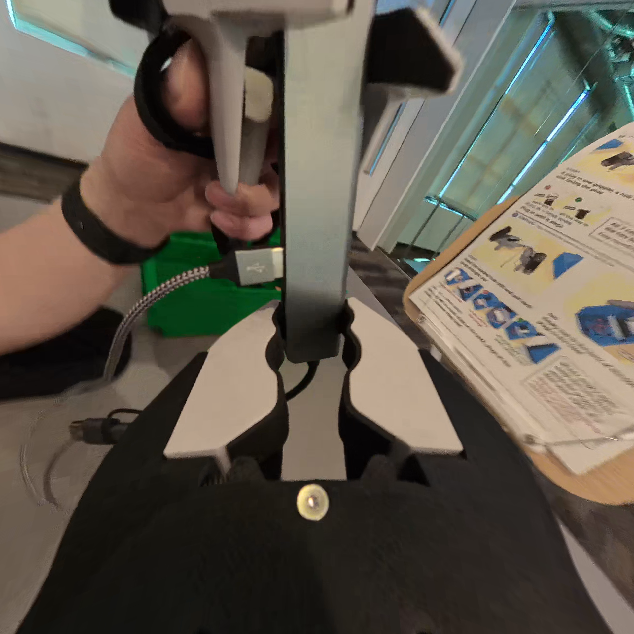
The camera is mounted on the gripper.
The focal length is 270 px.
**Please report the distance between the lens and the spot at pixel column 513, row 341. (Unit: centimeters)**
33.8

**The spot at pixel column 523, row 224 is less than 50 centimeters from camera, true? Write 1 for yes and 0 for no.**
1

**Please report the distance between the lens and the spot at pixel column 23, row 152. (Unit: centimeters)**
193.0

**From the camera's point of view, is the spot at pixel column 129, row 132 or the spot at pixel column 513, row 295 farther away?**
spot at pixel column 513, row 295

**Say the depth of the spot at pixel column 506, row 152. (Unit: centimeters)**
397.3

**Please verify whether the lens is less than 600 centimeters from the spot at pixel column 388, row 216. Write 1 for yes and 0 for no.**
1

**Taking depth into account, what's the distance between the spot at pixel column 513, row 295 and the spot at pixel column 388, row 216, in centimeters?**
323.2

